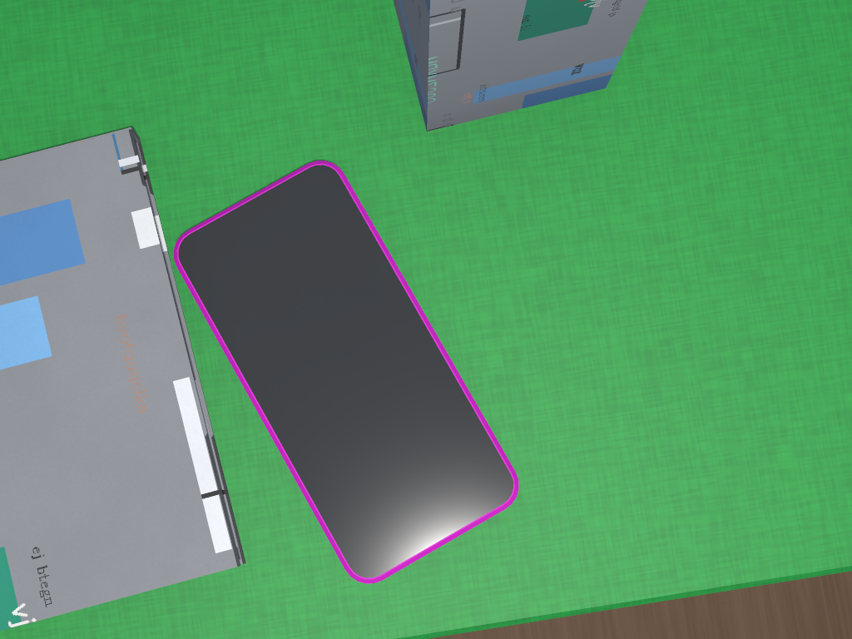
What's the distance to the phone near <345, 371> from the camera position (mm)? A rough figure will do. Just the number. 483
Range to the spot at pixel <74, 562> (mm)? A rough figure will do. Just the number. 468
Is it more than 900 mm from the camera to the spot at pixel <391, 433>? No
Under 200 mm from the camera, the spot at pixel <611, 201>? No
